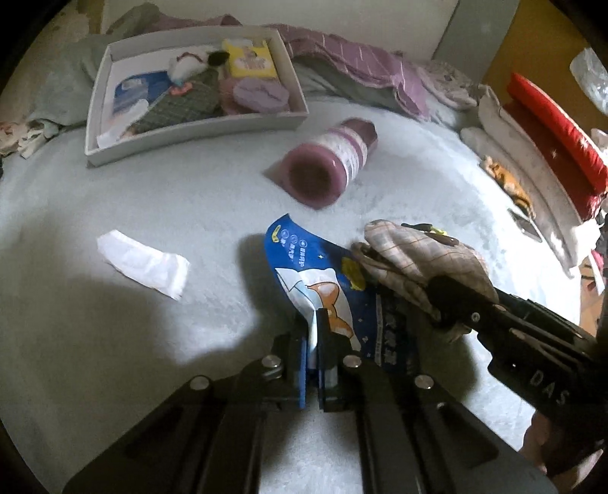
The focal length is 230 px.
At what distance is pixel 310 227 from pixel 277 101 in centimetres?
15.8

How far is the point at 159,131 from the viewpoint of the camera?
0.172 m

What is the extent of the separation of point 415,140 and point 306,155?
0.354 metres

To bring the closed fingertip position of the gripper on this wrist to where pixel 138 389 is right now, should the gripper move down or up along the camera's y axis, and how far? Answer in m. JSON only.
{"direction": "down", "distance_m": 0.038}

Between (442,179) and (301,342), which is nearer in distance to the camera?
(301,342)

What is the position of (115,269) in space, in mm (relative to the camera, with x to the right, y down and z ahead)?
(-129, 9, 116)

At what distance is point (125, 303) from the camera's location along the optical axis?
10.8 cm

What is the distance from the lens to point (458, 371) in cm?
14.1

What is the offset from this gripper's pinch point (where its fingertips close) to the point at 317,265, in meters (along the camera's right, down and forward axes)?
(0.005, -0.029, 0.008)

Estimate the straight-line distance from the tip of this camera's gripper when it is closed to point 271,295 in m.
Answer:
0.027

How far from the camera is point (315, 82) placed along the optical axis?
0.333 m

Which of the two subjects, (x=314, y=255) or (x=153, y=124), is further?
(x=153, y=124)

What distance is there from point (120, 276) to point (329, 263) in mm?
139

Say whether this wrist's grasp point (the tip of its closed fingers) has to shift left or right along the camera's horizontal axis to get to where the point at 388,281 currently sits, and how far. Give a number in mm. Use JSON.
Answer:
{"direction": "right", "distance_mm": 48}

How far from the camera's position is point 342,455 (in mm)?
94

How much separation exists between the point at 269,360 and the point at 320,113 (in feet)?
1.215

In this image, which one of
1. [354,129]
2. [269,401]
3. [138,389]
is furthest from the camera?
[354,129]

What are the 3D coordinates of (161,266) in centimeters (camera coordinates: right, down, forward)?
(-9.3, 0.7, 12.6)

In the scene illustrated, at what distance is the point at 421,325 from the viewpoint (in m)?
0.155

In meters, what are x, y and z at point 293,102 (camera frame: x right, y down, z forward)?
(-0.020, -0.200, 0.259)

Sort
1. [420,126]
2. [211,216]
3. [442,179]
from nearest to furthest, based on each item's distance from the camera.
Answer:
[211,216]
[442,179]
[420,126]

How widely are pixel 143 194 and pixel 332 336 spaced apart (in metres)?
0.181

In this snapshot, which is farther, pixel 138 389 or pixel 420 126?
pixel 420 126

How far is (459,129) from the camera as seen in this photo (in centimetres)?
64.3

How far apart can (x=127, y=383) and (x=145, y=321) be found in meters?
0.040

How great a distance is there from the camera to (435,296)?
0.118m

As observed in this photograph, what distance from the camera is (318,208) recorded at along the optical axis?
19.6 cm
